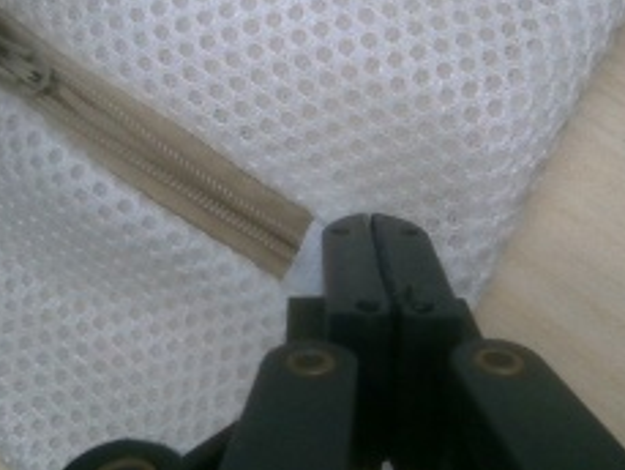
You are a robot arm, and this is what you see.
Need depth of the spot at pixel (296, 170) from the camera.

11.5 cm

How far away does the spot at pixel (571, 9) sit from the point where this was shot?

10.7 cm

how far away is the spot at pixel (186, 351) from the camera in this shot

11.7 cm

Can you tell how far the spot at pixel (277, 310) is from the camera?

10.7 cm

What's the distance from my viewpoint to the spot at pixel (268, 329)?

10.6 cm

